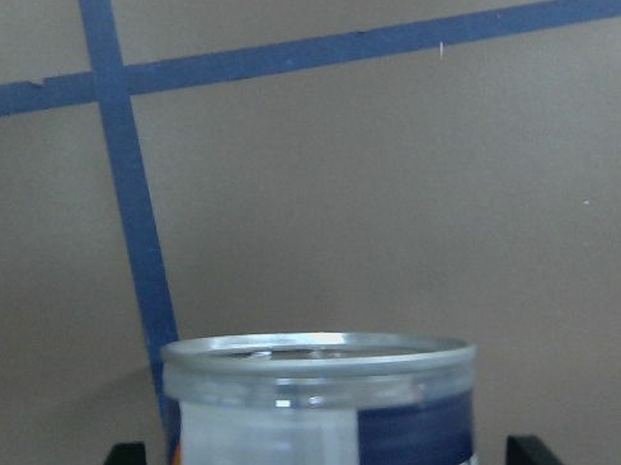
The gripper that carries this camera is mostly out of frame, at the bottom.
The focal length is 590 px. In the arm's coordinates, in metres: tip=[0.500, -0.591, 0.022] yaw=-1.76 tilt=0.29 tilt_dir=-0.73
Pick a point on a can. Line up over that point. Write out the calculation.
Can: pixel (320, 444)
Where the gripper would land: (322, 453)
Error right in the picture ~ -0.005 m
Error up in the picture ~ 0.007 m
Picture right, in the arm's axes = (cos(yaw), sin(yaw)) = (cos(-1.76), sin(-1.76)) = (-0.188, -0.982)
Picture up, in the arm's axes = (-sin(yaw), cos(yaw)) = (0.982, -0.188)
Move = error right * picture right + error up * picture up = -0.005 * (-0.188, -0.982) + 0.007 * (0.982, -0.188) = (0.008, 0.004) m
New position = tip + move = (0.500, -0.591) + (0.008, 0.004) = (0.508, -0.587) m
Length of the move = sqrt(0.008**2 + 0.004**2) = 0.009 m
Lined up before moving (within 0.02 m)? 0.009 < 0.02, so yes
